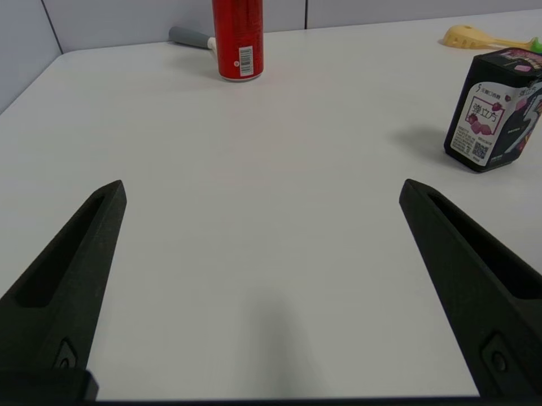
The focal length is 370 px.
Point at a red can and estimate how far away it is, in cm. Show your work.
Pixel: (238, 16)
Edges: (215, 40), (262, 40)
Apparent size = 262 - 215 = 47 px
Real size ≈ 5.5 cm
Distance = focal length · real size / apparent size = 370 · 5.5 / 47 = 43.3 cm
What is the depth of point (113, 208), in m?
0.110
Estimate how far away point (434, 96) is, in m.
0.387
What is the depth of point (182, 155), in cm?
34.0
